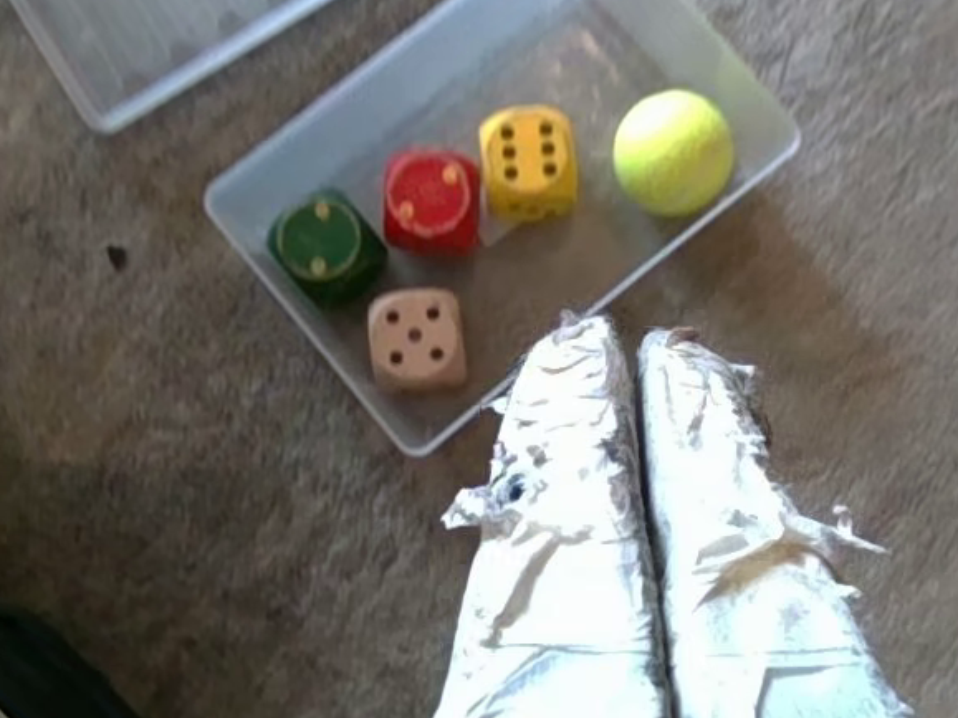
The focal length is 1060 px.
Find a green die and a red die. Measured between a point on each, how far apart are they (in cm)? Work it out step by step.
Green die: at (323, 247), depth ≈ 57.5 cm
Red die: at (429, 201), depth ≈ 57.9 cm
Difference in the image plane ≈ 6.3 cm
Depth difference = 57.9 - 57.5 = 0.4 cm
Distance = √(difference in the image plane² + depth difference²) = √(6.3² + 0.4²) = 6.3 cm
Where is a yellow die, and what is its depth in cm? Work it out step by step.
Position in the image: (528, 161)
Edge pixels: (524, 105), (534, 223)
Size in the image = √((534 - 524)² + (223 - 105)²) = 118 px
True size ≈ 6.4 cm
Distance from the camera = focal length · true size / size in the image = 1060 · 6.4 / 118 = 57.5 cm
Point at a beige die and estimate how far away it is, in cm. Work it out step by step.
Position in the image: (416, 338)
Edge pixels: (410, 288), (422, 390)
Size in the image = √((422 - 410)² + (390 - 288)²) = 103 px
True size ≈ 5.6 cm
Distance from the camera = focal length · true size / size in the image = 1060 · 5.6 / 103 = 57.6 cm
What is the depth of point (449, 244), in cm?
59.2
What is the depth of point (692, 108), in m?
0.576
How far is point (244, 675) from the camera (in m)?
0.611
